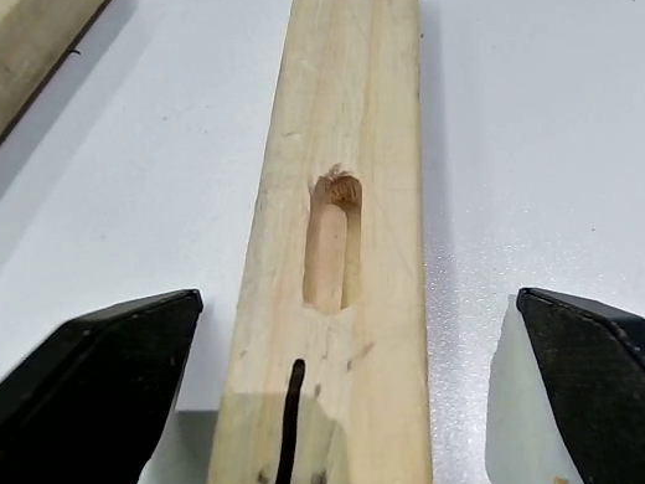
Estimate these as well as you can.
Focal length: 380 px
Prompt: Which one's further back, the point at (447, 8) or the point at (311, 13)?
Response: The point at (447, 8).

Prompt: How much distance lies between the point at (311, 13) and the point at (540, 152), point to point? No need to be exact.
Response: They're about 8 centimetres apart.

Prompt: Tell me which of the point at (540, 152) and the point at (60, 123) sits nearer to the lens.
Response: Pretty sure it's the point at (540, 152).

